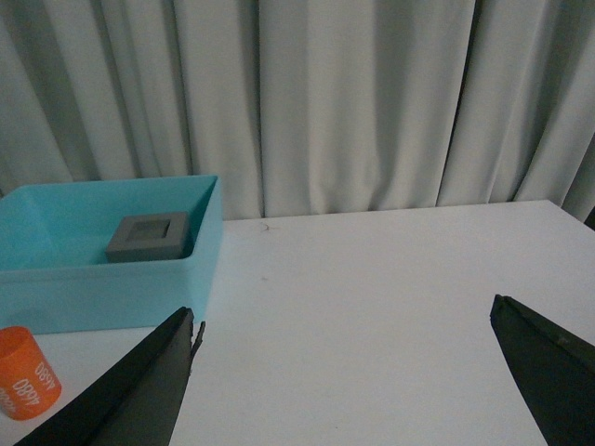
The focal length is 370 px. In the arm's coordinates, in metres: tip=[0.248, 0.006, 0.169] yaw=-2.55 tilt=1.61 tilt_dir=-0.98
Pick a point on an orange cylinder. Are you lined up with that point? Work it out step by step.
Orange cylinder: at (30, 385)
Where the gripper would land, going straight down: below the picture
Error right in the picture: about -0.263 m
Error up in the picture: about 0.155 m
Picture right, in the arm's axes = (cos(yaw), sin(yaw)) = (cos(-2.55), sin(-2.55)) = (-0.830, -0.558)
Picture up, in the arm's axes = (-sin(yaw), cos(yaw)) = (0.558, -0.830)
Move = error right * picture right + error up * picture up = -0.263 * (-0.830, -0.558) + 0.155 * (0.558, -0.830) = (0.305, 0.018) m
Goal = tip + move = (0.248, 0.006) + (0.305, 0.018) = (0.553, 0.024) m
Length of the move = sqrt(0.305^2 + 0.018^2) = 0.306 m
Lined up (within 0.02 m)? 0.306 >= 0.02, so no
